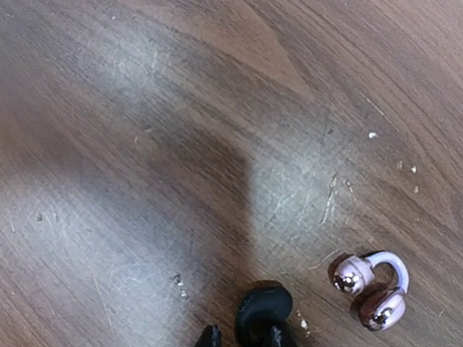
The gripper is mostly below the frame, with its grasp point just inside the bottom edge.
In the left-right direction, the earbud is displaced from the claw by 4.8 centimetres right.
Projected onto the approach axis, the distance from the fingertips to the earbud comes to 0.6 centimetres.
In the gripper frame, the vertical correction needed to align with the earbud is 0.5 centimetres up.
